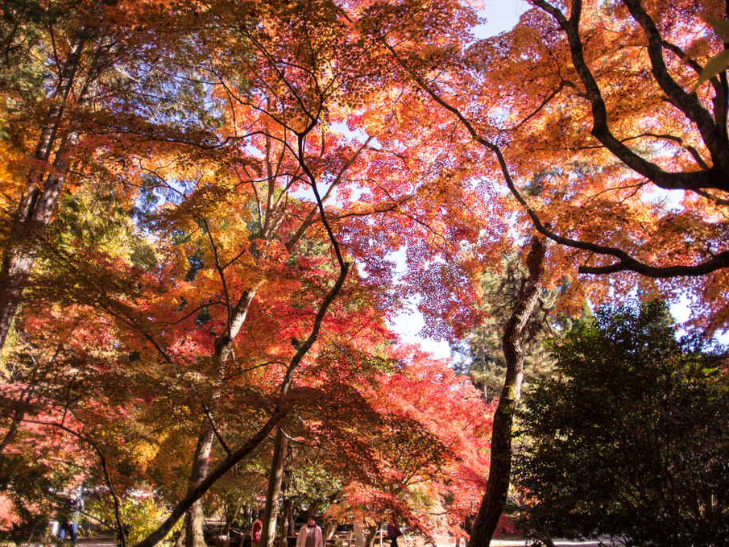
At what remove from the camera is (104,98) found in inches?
302

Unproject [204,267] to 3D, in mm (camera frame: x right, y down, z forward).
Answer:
(-2912, -102, 8623)

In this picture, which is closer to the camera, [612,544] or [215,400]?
[215,400]

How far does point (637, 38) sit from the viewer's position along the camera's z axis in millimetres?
6275

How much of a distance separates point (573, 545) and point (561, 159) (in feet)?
43.4

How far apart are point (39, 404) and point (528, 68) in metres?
6.63

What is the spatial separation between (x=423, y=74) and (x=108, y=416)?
593cm

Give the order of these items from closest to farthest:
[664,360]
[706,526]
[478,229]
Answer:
1. [706,526]
2. [664,360]
3. [478,229]

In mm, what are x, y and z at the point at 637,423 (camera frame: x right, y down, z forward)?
(2694, 1479, 4746)

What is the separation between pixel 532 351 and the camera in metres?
17.2

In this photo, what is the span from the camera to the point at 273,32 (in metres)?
5.37

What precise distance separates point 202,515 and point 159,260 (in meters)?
5.02

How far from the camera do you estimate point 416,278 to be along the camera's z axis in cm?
825

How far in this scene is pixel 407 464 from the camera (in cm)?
614

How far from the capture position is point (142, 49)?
6.41 m

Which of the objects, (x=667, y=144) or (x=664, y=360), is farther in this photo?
(x=667, y=144)

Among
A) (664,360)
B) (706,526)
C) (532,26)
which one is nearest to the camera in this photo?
(706,526)

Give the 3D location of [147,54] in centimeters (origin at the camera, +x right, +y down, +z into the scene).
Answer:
(-286, -289, 625)

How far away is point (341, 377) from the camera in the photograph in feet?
17.4

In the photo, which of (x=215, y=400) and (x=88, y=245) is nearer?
(x=215, y=400)

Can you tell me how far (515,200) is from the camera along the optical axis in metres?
8.70

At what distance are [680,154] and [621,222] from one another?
235 cm

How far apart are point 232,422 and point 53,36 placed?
6.68 meters
